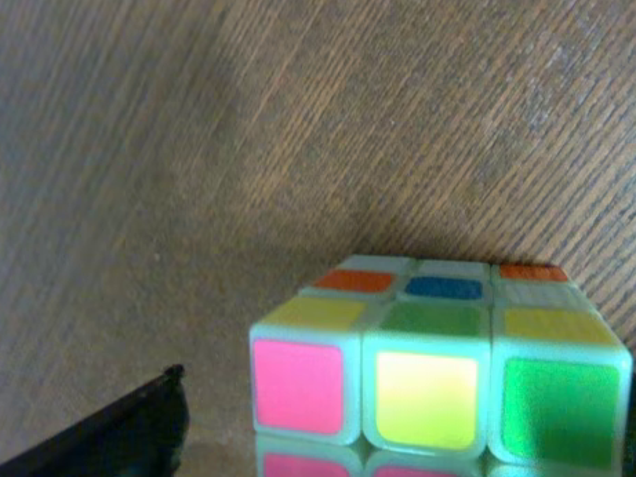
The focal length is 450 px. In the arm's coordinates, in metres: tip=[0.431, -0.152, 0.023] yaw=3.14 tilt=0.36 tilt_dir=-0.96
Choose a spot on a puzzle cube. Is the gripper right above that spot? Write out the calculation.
Puzzle cube: pixel (305, 339)
Spot straight below the gripper: (385, 399)
Offset right in the image ≈ -0.007 m
Offset up in the image ≈ 0.022 m
Image right, in the arm's axes = (cos(yaw), sin(yaw)) = (cos(3.14), sin(3.14)) = (-1.000, 0.002)
Image up, in the arm's axes = (-sin(yaw), cos(yaw)) = (-0.002, -1.000)
Move = offset right × image right + offset up × image up = -0.007 × (-1.000, 0.002) + 0.022 × (-0.002, -1.000) = (0.007, -0.022) m
Target = tip + move = (0.431, -0.152) + (0.007, -0.022) = (0.438, -0.174) m
Length of the move = √(0.007² + (-0.022)²) = 0.023 m
Lined up (within 0.02 m)? 0.023 ≥ 0.02, so no
